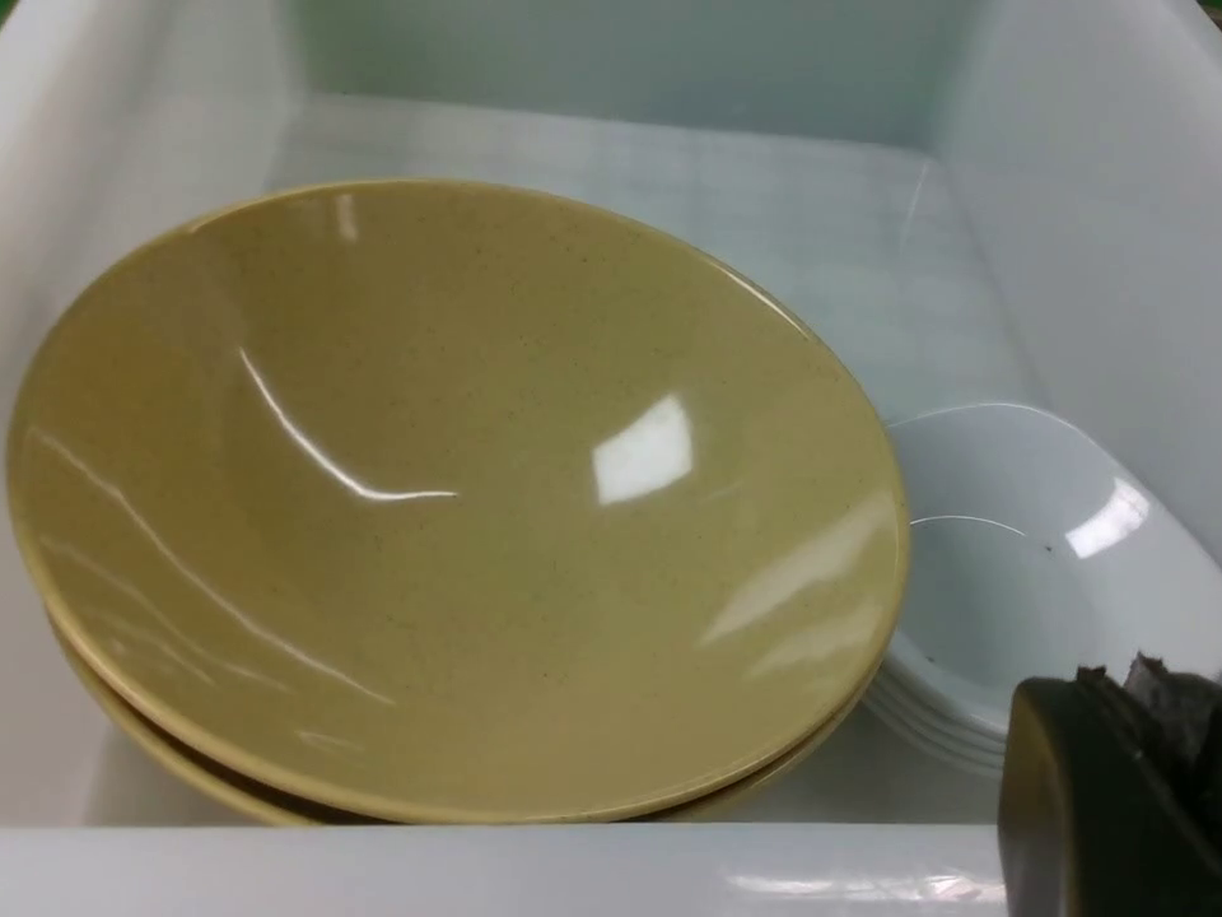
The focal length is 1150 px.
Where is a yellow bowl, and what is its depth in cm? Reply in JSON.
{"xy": [458, 511], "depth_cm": 36.3}
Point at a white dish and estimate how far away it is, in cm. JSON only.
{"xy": [1063, 577], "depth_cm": 39.6}
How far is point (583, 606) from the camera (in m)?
0.35
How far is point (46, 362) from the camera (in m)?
0.27
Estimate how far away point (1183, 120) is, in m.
0.43
